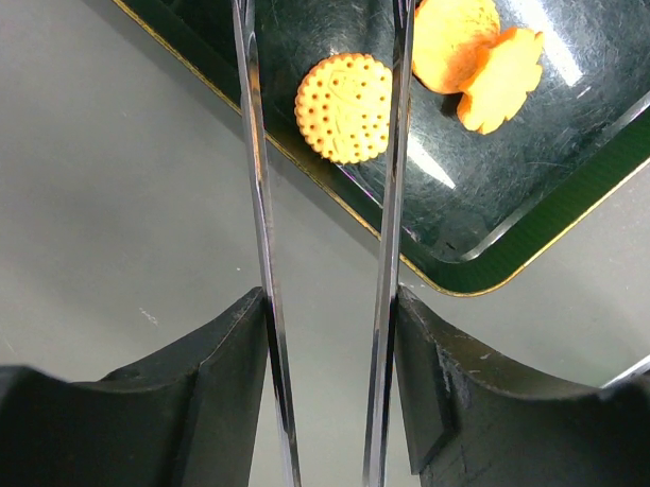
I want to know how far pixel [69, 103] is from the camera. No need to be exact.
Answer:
0.19m
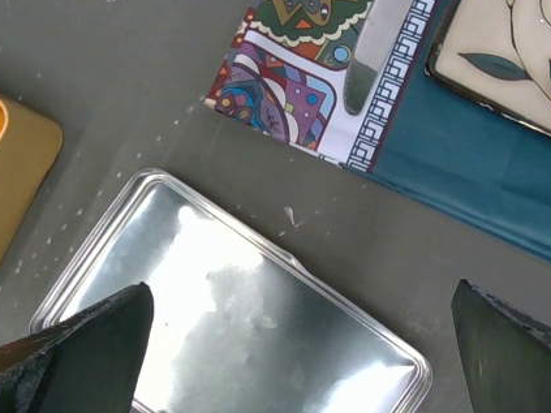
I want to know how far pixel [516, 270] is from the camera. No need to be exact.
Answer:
0.27m
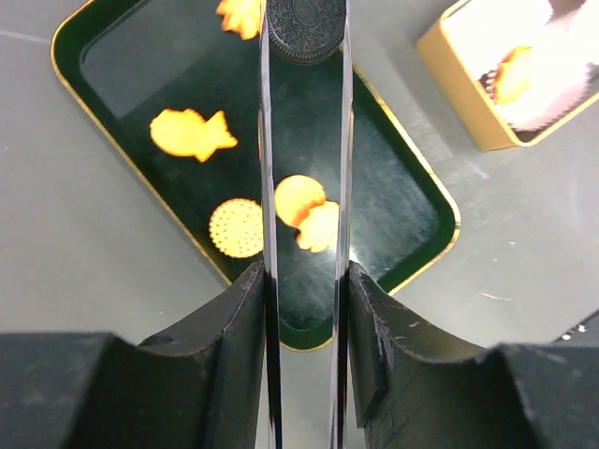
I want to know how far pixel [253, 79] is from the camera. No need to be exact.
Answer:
0.29m
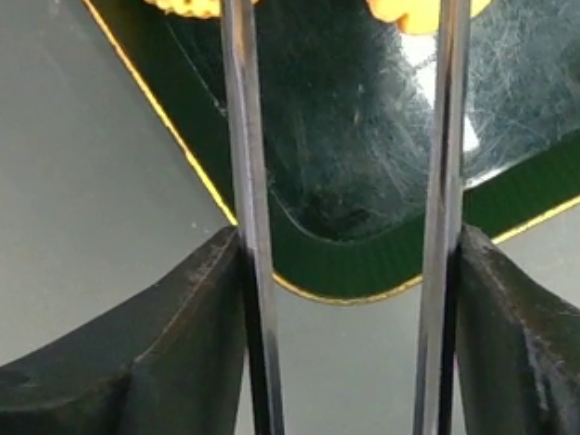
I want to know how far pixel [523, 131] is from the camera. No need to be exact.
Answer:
0.22m
